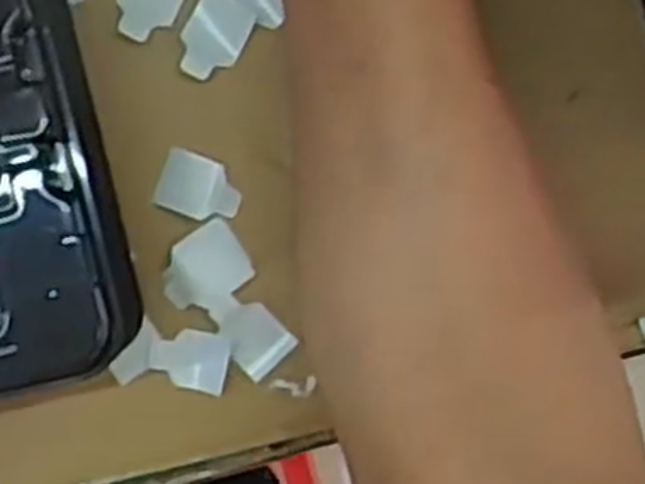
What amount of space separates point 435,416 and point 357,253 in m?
0.046

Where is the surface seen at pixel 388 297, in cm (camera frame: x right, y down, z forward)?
(1.7, 1.4, 28.2)

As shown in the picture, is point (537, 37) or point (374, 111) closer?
point (374, 111)

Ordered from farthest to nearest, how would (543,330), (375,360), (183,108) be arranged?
(183,108) > (375,360) > (543,330)

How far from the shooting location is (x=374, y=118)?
0.277m

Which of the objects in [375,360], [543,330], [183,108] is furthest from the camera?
[183,108]

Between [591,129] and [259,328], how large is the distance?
4.51 inches

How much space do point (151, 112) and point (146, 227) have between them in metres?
0.033

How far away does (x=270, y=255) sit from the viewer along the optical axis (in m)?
0.332

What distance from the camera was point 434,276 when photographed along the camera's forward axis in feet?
0.900

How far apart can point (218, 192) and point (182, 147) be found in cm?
1.7

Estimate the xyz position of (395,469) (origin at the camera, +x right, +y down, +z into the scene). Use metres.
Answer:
(0.019, 0.060, 0.291)

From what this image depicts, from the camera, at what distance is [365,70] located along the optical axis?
0.277 meters

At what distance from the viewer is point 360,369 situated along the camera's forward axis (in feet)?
0.960

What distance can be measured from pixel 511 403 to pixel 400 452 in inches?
1.45

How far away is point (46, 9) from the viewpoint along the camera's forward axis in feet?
1.080

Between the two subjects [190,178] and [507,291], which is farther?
[190,178]

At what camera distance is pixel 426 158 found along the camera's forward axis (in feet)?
0.902

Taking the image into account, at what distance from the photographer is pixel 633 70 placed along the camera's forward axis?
13.09 inches

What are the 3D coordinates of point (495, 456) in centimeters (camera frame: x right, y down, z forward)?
(4.2, 5.2, 26.9)

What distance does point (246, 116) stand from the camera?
32.9cm

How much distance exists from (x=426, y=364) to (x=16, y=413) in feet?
0.427

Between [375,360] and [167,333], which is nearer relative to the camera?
[375,360]
